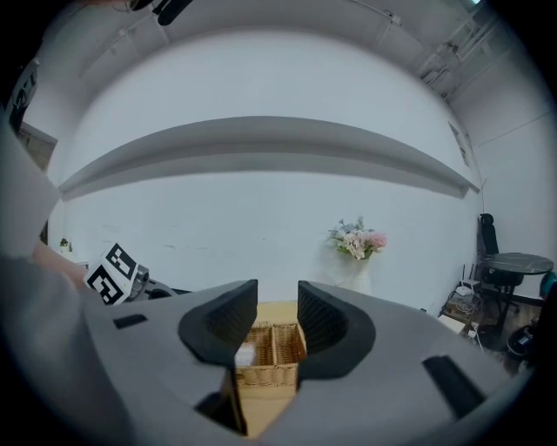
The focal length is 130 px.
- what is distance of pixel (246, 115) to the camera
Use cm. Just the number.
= 40.3
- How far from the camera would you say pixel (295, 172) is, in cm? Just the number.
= 57.0
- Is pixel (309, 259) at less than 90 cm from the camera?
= yep
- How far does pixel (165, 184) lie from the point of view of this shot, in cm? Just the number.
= 53.0
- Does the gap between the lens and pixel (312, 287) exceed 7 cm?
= yep
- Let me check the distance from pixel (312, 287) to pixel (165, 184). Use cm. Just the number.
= 77.7
